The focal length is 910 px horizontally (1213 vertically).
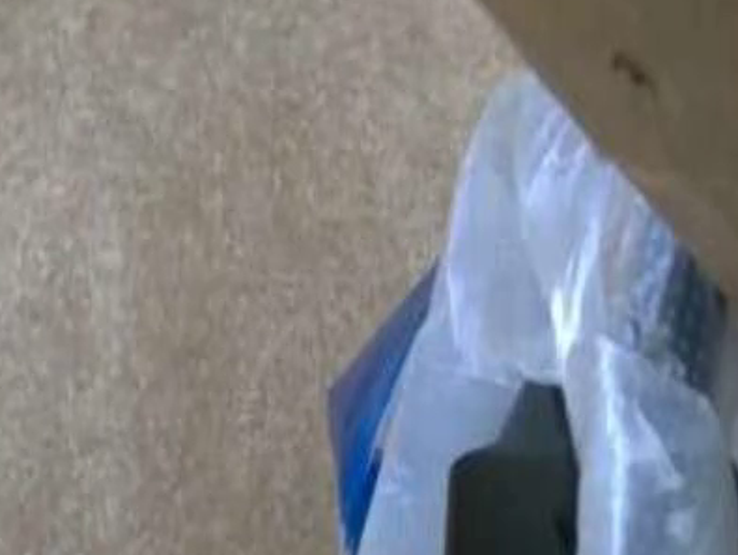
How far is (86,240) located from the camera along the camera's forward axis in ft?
1.636

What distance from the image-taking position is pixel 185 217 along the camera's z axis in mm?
515

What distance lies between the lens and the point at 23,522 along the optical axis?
0.433m

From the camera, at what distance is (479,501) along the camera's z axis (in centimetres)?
11.3

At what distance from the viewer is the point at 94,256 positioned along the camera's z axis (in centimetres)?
49.5

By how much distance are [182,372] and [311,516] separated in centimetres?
8.6

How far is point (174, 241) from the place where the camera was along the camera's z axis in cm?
50.7

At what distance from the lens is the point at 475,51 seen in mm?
608

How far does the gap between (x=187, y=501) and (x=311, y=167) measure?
0.171 meters

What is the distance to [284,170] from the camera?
21.31 inches

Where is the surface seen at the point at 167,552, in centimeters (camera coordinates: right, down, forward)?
(-9.4, 9.8, 43.6)

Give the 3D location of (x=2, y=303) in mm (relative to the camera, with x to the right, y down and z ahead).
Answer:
(-178, 11, 477)

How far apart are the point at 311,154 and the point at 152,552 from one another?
20.2cm

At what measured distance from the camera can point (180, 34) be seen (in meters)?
0.571

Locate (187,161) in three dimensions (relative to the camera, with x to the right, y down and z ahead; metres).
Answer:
(-0.097, -0.046, 0.530)
